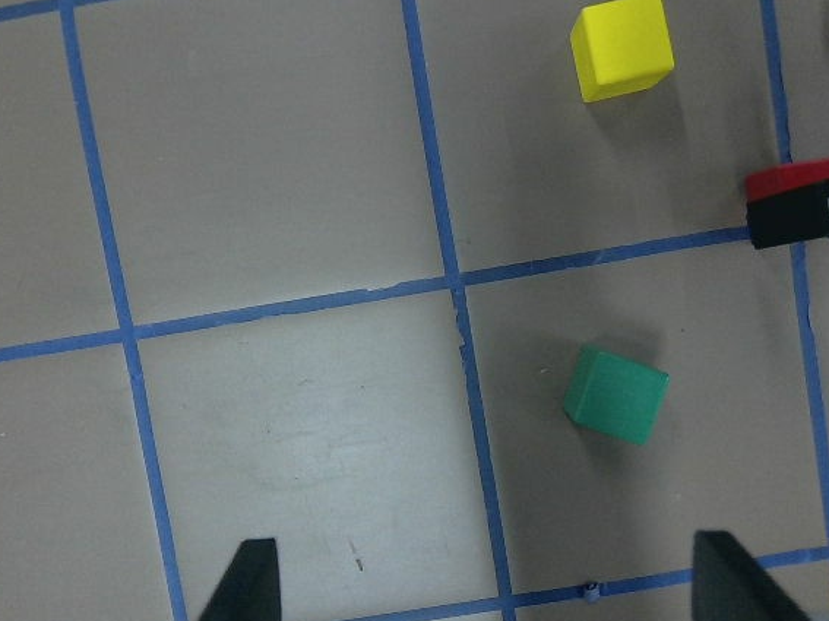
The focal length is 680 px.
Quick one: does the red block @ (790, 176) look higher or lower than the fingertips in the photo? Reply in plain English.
The red block @ (790, 176) is higher in the photo.

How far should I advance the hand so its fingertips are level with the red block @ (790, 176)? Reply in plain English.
Around 28.0cm forward.

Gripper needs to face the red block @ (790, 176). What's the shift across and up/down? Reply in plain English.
Move 21.2cm to the right and 10.9cm up.

